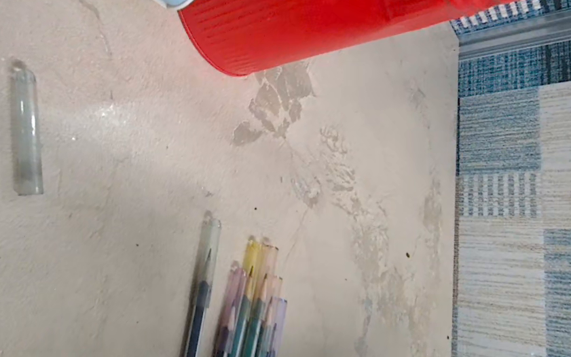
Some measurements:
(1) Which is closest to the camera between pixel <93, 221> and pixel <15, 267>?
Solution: pixel <15, 267>
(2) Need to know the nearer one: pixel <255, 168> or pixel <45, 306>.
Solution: pixel <45, 306>
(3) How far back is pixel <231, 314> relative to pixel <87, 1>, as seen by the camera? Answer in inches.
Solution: 3 in
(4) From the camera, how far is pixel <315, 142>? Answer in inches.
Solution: 15 in
